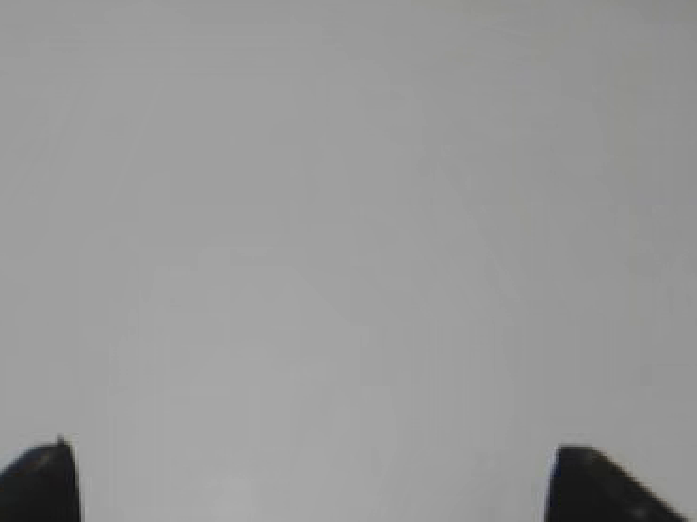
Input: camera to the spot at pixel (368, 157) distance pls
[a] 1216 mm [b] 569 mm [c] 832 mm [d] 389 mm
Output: [d] 389 mm
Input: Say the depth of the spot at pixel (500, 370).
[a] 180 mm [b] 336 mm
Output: [b] 336 mm
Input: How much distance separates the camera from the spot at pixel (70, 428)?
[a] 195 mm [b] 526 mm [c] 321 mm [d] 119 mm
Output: [c] 321 mm
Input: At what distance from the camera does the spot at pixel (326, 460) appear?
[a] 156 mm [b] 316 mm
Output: [b] 316 mm
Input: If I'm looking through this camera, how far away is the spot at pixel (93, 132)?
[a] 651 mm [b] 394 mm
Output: [b] 394 mm
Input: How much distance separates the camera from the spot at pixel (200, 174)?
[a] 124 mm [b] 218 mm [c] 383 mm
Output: [c] 383 mm
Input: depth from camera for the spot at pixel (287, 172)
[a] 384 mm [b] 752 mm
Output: [a] 384 mm
